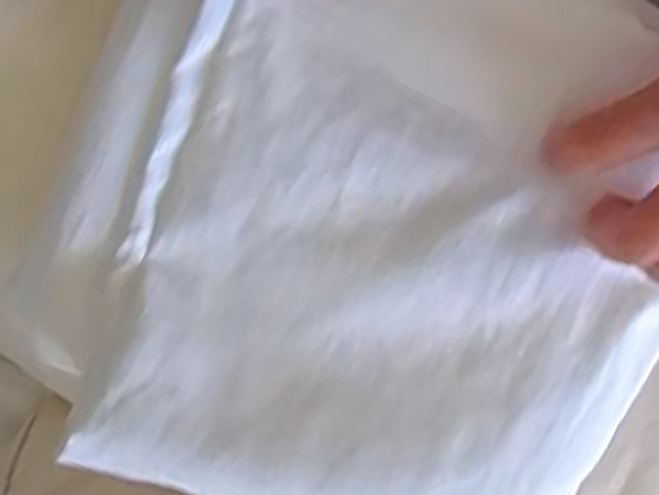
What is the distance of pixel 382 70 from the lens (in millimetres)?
337

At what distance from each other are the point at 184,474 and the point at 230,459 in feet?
0.053

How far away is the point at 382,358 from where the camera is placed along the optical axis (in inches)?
13.77

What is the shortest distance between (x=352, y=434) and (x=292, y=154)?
0.328ft

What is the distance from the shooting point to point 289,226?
0.345 meters

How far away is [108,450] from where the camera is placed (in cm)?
32.6

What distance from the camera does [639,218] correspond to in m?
0.307

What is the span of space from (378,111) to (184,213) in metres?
0.078

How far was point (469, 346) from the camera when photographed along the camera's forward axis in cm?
34.8

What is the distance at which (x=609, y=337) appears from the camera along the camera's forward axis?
34.9 centimetres

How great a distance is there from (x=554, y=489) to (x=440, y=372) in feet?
0.195

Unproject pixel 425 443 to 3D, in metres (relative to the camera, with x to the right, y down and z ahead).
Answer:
(0.033, 0.068, 0.347)

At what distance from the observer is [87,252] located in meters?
0.348

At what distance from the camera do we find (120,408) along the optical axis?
330 millimetres

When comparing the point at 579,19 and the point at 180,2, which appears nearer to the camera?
the point at 579,19

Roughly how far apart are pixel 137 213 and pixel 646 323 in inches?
7.33

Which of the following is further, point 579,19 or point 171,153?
point 171,153

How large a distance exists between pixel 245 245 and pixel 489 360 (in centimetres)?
9.5

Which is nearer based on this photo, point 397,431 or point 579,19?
point 579,19

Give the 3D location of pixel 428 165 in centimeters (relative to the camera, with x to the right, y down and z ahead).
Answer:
(3.5, -2.9, 34.3)

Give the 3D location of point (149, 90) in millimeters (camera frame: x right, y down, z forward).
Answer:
(-63, -55, 338)
